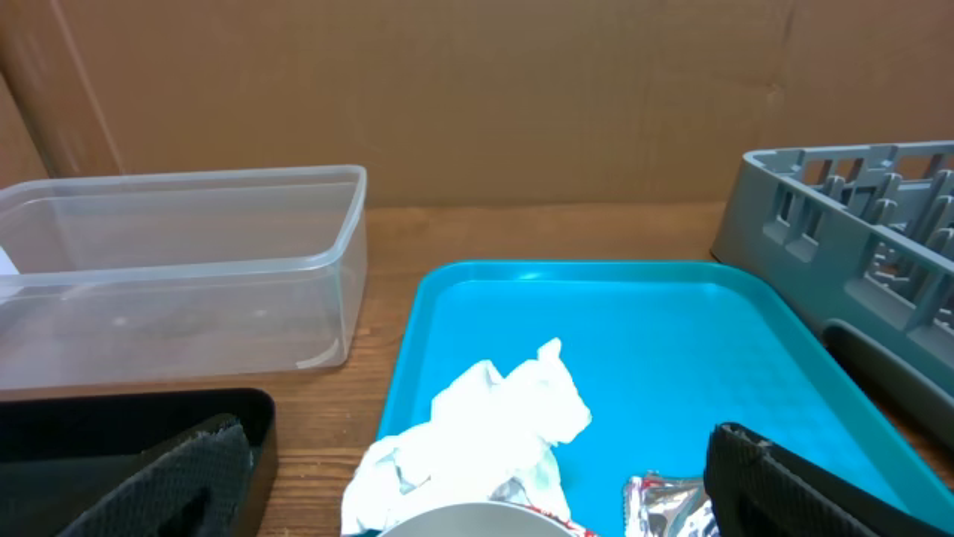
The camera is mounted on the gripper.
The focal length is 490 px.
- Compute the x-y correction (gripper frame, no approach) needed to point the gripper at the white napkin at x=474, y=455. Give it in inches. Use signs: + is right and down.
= (-0.1, 4.5)
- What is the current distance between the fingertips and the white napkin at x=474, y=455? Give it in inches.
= 6.1
